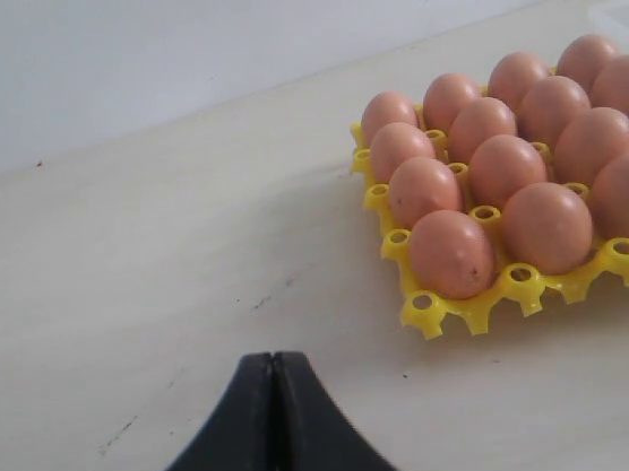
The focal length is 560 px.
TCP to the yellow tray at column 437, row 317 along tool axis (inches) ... 5.8
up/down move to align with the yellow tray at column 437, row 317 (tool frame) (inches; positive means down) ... 2.4
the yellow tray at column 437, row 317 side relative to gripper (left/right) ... right
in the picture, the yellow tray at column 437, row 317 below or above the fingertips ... above
